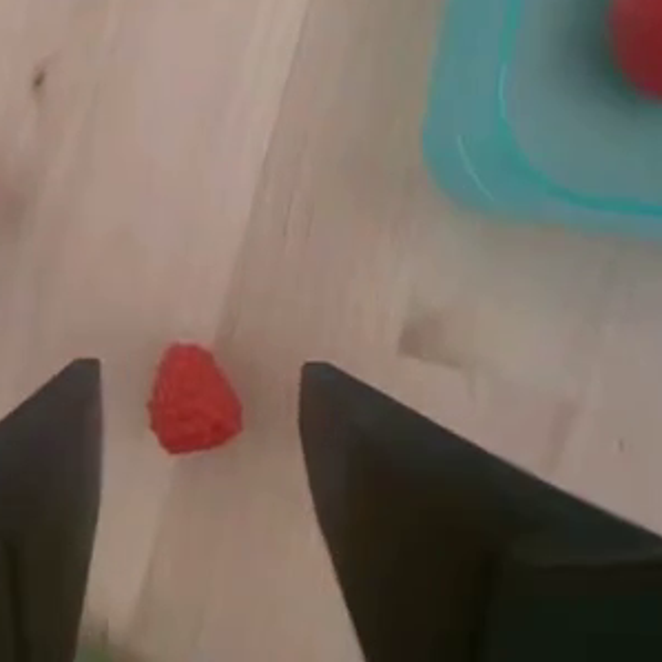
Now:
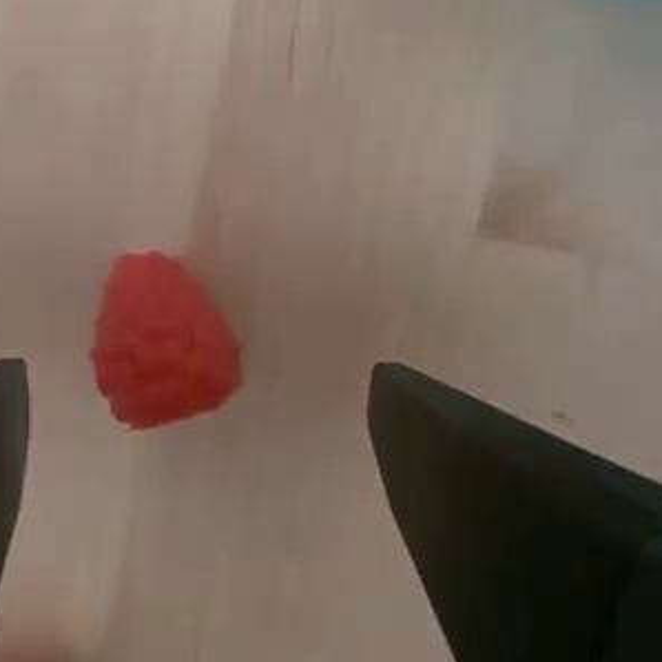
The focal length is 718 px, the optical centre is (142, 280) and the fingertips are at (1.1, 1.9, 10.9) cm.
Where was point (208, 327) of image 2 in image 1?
[223, 392]
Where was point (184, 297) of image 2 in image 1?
[210, 372]
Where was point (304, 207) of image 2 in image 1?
[289, 323]
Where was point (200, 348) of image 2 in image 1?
[217, 405]
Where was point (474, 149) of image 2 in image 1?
[398, 297]
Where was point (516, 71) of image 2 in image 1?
[425, 253]
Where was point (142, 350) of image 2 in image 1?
[181, 402]
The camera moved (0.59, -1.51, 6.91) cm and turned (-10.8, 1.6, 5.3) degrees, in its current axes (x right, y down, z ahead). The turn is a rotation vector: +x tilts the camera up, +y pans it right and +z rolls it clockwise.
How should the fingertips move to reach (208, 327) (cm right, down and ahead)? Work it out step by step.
Same point in image 1: (223, 392)
Lens distortion: small
With the camera's turn undone = (223, 392) rotated by (10.8, -1.6, -5.3) degrees = (206, 249)
Shift in y = 249 - 327 = -78 px
Pixels from centre = 249 - 280 = -31 px
Depth = (focal length · move down - pixels from centre · move ahead) / shift = (718 · (-1.51) - (-31) · 6.91) / (-78) = (-1084.18 - (-214.21)) / (-78) = -869.97 / (-78) = 11.2 cm
Right of the camera = (x - centre x) · depth / focal length = (208 - 142) · 11.2 / 718 = 1.0 cm
Down from the camera = (y - centre y) · depth / focal length = (327 - 280) · 11.2 / 718 = 0.7 cm
From the fingertips = (right, down, depth) - fingertips = (1.0, 0.7, 11.2) - (1.1, 1.9, 10.9) = (-0.1, -1.2, 0.3) cm
If I closed now, would that point be between the fingertips? maybe
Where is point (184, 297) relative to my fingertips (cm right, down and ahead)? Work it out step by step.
Same point in image 1: (210, 372)
Lens distortion: small
With the camera's turn undone = (210, 372) rotated by (10.8, -1.6, -5.3) degrees = (191, 231)
Shift in y = 231 - 297 = -66 px
Pixels from centre = 231 - 280 = -49 px
Depth = (focal length · move down - pixels from centre · move ahead) / shift = (718 · (-1.51) - (-49) · 6.91) / (-66) = (-1084.18 - (-338.59)) / (-66) = -745.59 / (-66) = 11.3 cm
Right of the camera = (x - centre x) · depth / focal length = (184 - 142) · 11.3 / 718 = 0.7 cm
Down from the camera = (y - centre y) · depth / focal length = (297 - 280) · 11.3 / 718 = 0.3 cm
From the fingertips = (right, down, depth) - fingertips = (0.7, 0.3, 11.3) - (1.1, 1.9, 10.9) = (-0.4, -1.6, 0.4) cm
If I closed now, would that point be between the fingertips? maybe
